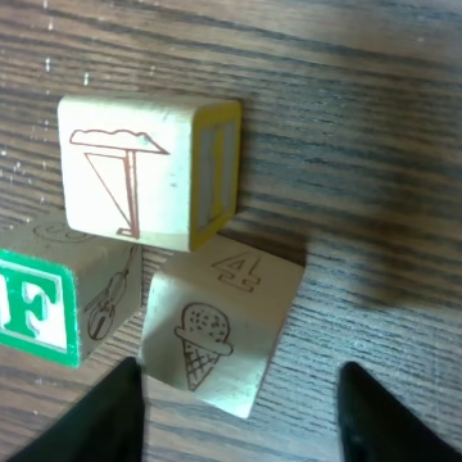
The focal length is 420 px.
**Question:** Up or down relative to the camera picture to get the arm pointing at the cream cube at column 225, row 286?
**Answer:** Up.

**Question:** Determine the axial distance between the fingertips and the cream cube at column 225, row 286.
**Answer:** Around 0.3 inches.

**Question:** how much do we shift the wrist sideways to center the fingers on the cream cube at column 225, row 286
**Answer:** 0.2 inches to the left.

